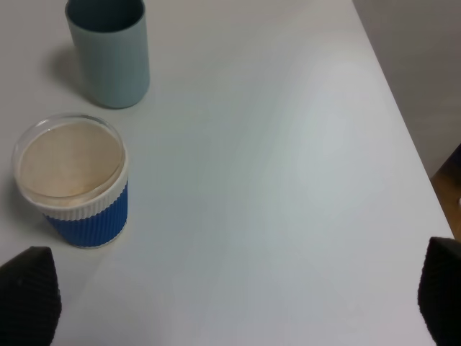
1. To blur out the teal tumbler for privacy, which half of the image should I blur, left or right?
left
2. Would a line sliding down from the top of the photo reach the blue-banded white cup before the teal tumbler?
no
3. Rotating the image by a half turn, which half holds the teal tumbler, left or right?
right
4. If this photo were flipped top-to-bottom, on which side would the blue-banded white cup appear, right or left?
left
